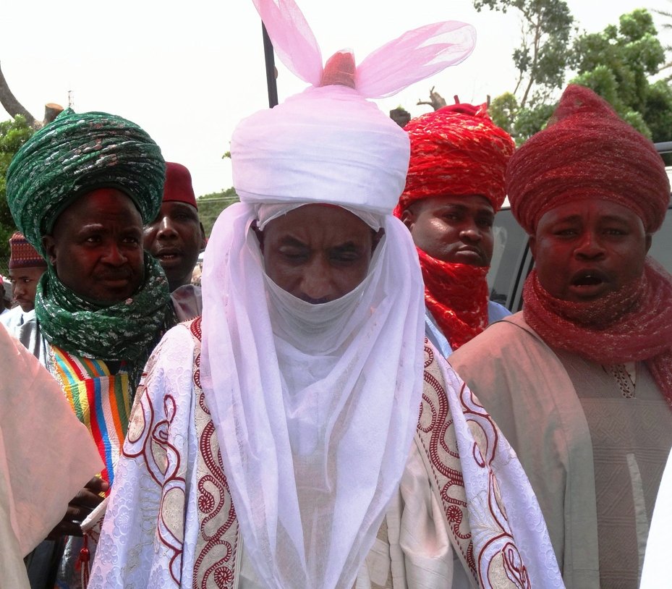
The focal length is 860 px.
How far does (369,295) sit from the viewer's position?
7.59 feet

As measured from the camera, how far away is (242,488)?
1961mm

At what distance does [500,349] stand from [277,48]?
1107 millimetres

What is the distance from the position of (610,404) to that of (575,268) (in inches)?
16.8

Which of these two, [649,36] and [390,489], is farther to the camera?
[649,36]

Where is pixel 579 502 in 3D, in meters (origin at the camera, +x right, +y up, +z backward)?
(0.68, -0.58, -2.42)

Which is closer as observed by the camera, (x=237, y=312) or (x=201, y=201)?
(x=237, y=312)

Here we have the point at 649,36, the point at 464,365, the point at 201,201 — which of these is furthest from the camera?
the point at 649,36

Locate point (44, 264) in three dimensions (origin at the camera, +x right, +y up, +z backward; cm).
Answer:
(-206, 21, -610)

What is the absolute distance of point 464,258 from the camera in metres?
3.52

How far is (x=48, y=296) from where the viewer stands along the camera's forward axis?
2992mm

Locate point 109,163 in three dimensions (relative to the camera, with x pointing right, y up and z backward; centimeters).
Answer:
(-76, 44, -291)

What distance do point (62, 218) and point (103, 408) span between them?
2.21 feet

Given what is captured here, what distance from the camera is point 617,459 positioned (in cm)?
250

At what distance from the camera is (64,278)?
2.92 m

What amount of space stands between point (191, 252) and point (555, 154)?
195 centimetres

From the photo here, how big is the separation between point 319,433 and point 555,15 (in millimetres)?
33959

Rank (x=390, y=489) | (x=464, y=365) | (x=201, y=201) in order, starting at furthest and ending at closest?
(x=201, y=201), (x=464, y=365), (x=390, y=489)

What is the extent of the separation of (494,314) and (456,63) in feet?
5.29

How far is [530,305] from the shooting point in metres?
2.75

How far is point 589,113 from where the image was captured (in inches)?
113

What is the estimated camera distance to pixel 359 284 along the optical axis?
228 cm

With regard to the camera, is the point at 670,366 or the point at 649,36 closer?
the point at 670,366
